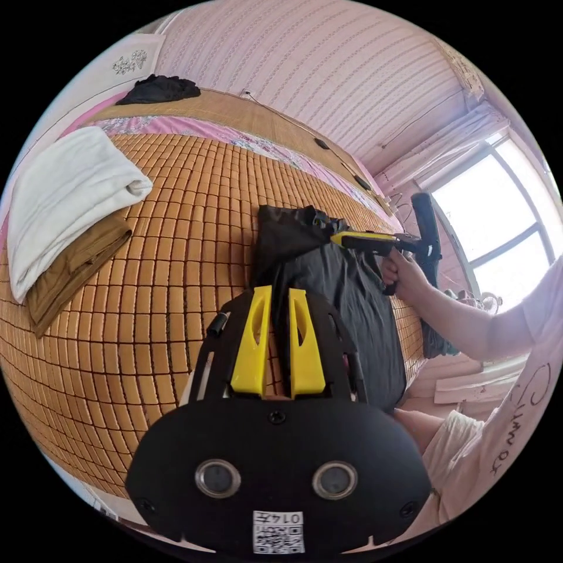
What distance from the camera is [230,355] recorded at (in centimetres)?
7.1

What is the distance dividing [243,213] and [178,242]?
152 millimetres

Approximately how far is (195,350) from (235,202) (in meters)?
0.30

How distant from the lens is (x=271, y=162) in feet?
1.56

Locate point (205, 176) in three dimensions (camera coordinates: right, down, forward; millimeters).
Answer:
(-179, -259, 307)

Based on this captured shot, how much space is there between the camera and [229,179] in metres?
0.34

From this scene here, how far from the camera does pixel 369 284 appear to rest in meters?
0.49

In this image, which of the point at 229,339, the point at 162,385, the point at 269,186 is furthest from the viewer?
the point at 269,186

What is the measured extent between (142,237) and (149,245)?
0.02 m

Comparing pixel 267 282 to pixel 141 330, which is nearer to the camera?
pixel 141 330

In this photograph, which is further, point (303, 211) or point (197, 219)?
point (303, 211)

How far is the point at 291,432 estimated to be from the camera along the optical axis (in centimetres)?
4.1

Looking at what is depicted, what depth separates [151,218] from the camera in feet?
0.71

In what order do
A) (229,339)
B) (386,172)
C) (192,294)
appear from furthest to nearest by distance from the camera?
(386,172) > (192,294) > (229,339)

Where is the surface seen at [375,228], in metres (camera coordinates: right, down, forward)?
(0.472, -0.305, 0.740)

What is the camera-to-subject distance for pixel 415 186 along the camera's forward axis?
1363 mm

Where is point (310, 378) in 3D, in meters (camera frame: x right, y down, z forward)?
(0.012, 0.038, 0.063)

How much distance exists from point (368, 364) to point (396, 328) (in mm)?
234

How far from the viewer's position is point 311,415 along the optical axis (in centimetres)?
4.6

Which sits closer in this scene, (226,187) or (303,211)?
(226,187)

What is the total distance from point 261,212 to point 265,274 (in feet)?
0.50

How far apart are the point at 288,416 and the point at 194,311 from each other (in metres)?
0.21

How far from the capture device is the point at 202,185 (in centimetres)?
29.3
